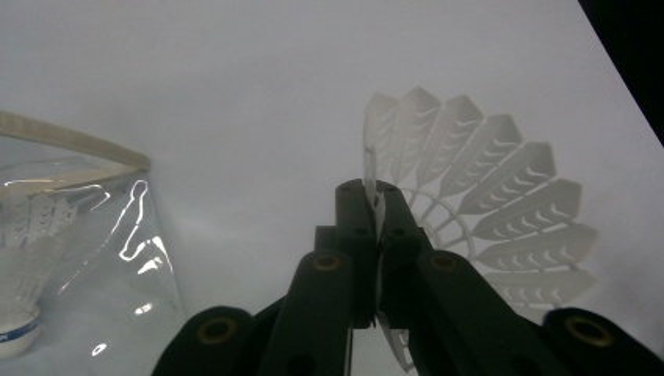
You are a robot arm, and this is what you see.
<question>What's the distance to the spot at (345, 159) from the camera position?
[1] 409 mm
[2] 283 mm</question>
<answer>2</answer>
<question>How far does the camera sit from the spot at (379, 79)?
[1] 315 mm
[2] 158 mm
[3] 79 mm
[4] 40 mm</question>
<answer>1</answer>
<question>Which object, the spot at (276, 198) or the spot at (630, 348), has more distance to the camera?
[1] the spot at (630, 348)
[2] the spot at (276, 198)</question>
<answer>2</answer>
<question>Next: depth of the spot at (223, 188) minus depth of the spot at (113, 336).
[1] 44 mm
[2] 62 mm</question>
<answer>1</answer>
